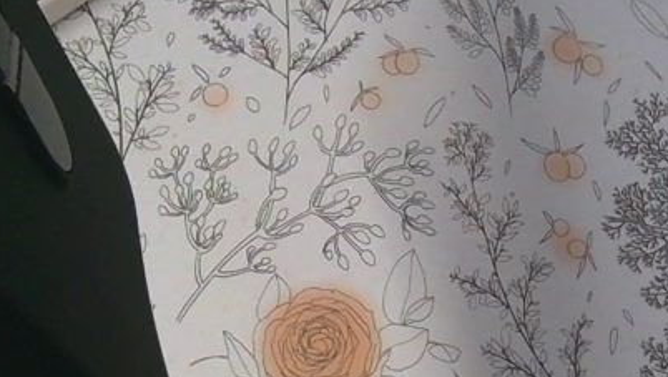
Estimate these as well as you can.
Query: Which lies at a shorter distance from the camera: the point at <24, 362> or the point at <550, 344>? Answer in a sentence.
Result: Comparing the point at <24, 362> with the point at <550, 344>, the nearer to the camera is the point at <24, 362>.
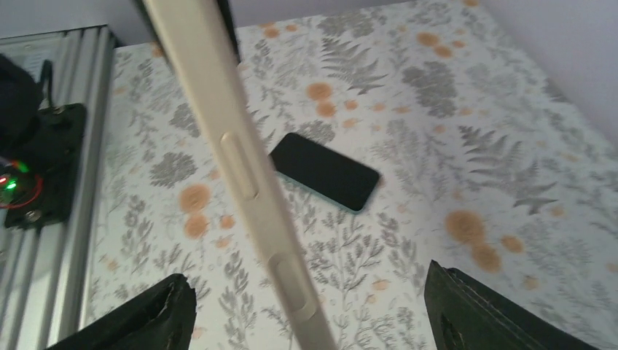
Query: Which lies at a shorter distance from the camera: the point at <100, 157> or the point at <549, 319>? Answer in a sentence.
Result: Comparing the point at <100, 157> with the point at <549, 319>, the nearer to the camera is the point at <549, 319>.
